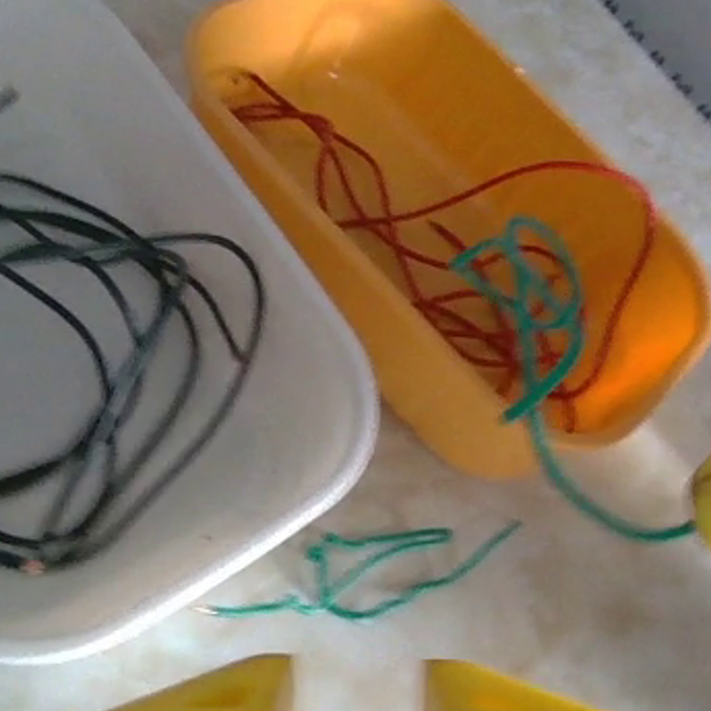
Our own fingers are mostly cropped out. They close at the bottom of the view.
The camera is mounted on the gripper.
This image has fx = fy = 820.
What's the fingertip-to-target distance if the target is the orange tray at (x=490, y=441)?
22.5 centimetres
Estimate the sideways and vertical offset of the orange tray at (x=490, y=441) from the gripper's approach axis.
right: 5.1 centimetres, down: 7.9 centimetres
